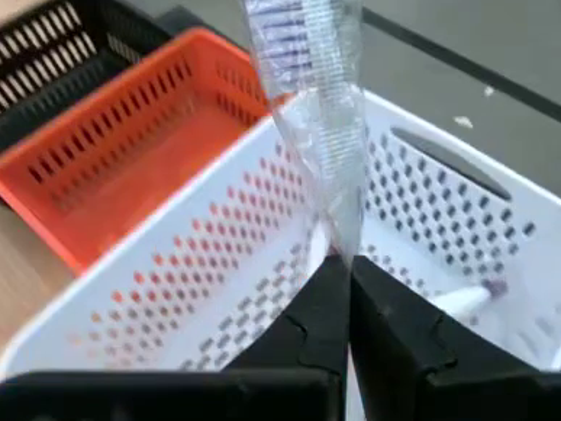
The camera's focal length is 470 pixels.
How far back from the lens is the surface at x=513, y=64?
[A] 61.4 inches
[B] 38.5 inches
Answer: [A] 61.4 inches
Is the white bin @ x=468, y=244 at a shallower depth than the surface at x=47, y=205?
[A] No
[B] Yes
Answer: [B] Yes
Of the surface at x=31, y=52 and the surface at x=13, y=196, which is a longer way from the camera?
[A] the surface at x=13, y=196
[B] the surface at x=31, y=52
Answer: [B] the surface at x=31, y=52
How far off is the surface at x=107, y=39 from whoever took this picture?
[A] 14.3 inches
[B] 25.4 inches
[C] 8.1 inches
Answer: [A] 14.3 inches
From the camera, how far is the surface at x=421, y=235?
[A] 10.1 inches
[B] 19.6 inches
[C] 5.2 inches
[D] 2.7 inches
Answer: [A] 10.1 inches
